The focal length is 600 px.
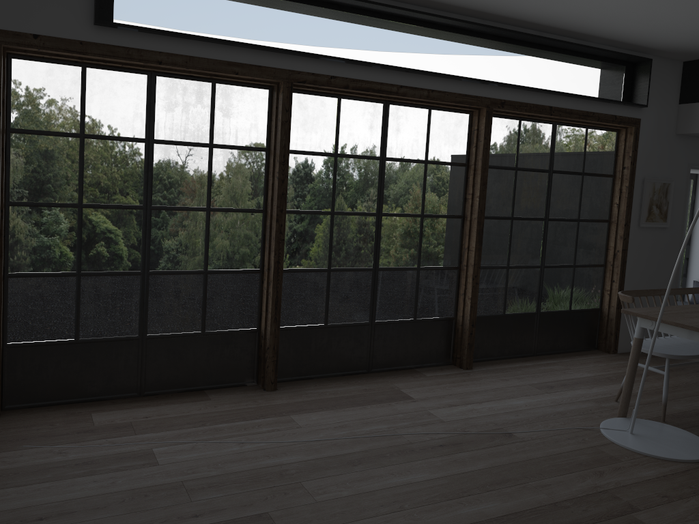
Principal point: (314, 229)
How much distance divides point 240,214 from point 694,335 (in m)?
3.01

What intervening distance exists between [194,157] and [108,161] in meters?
0.55

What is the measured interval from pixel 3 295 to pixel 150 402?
1135mm

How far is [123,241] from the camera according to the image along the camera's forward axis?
390 centimetres

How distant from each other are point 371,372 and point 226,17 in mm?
2871

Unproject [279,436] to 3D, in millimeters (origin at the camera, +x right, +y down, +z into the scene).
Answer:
(-203, 1215, 3544)

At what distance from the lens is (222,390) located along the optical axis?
4.25 metres

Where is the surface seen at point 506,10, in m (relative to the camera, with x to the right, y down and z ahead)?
(1.42, -1.63, 4.49)

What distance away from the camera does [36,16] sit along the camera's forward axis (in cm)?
343

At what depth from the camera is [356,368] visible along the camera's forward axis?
4.76 metres

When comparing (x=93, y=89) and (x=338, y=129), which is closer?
(x=93, y=89)

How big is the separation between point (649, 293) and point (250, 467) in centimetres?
336

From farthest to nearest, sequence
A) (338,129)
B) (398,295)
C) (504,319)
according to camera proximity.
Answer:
(504,319), (398,295), (338,129)

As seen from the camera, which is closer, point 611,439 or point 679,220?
point 611,439

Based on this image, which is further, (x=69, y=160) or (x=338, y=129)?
(x=338, y=129)

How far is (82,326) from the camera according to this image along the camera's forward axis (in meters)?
3.84

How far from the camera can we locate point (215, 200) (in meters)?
4.13

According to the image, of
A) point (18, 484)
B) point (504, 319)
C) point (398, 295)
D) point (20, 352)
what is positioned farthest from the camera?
point (504, 319)

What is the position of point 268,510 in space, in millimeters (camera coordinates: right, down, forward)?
(-206, 1279, 2745)

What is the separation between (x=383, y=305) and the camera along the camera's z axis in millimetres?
4802

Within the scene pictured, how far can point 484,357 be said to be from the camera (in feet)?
17.4

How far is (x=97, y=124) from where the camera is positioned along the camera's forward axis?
376 cm

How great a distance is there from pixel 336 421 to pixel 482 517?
1.20 m
